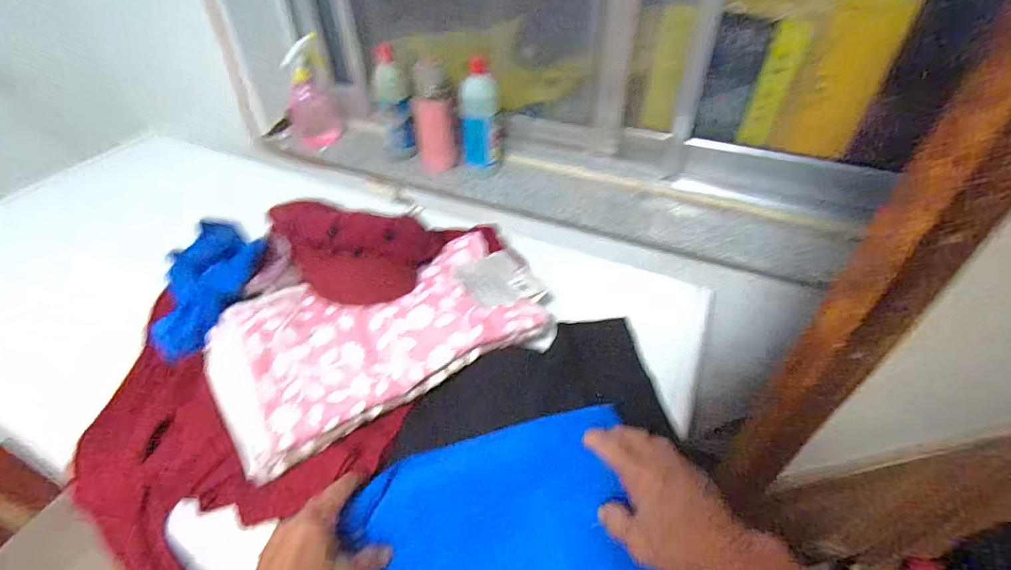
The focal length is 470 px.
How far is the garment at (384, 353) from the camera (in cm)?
49.9
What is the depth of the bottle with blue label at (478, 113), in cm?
82.9
